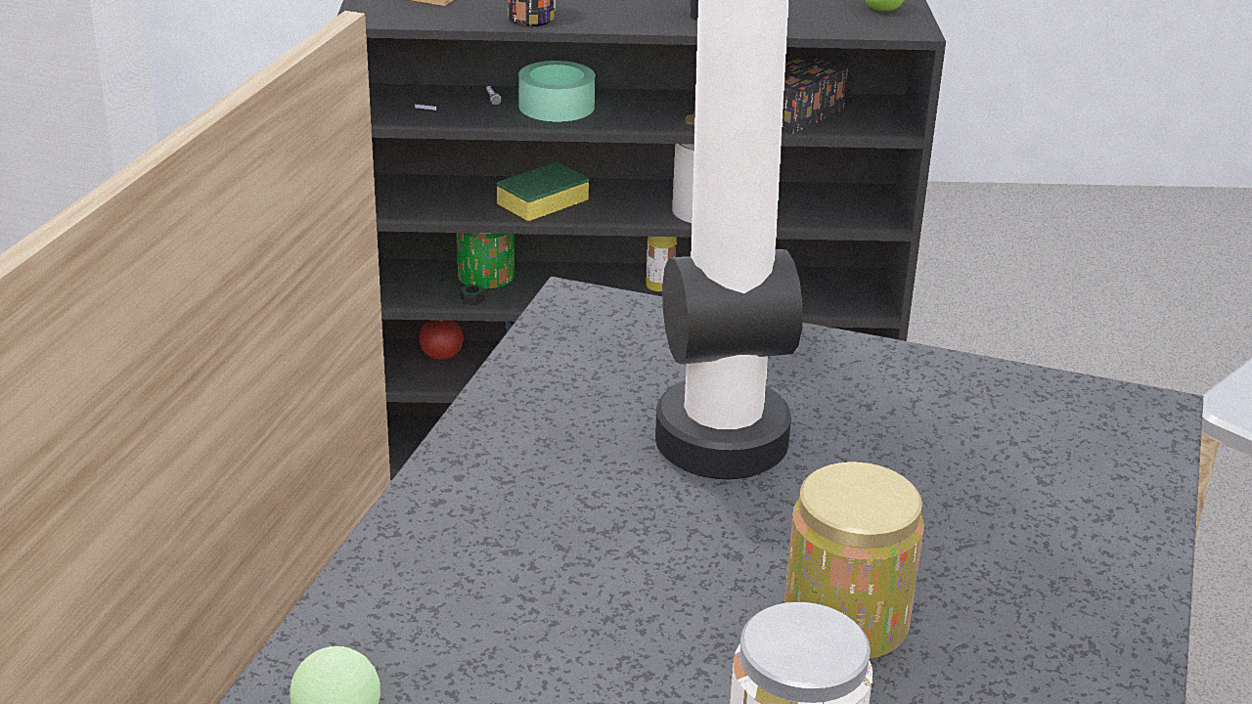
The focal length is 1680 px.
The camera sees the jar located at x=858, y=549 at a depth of one hundred ten centimetres.
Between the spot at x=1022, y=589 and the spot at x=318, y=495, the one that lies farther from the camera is the spot at x=318, y=495.
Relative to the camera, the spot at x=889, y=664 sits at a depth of one hundred fifteen centimetres.
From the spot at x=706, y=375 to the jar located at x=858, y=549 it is twenty-five centimetres.
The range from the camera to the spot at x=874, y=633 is one hundred thirteen centimetres.
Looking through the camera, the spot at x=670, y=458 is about one hundred thirty-four centimetres away.
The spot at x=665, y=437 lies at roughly one hundred thirty-four centimetres from the camera.
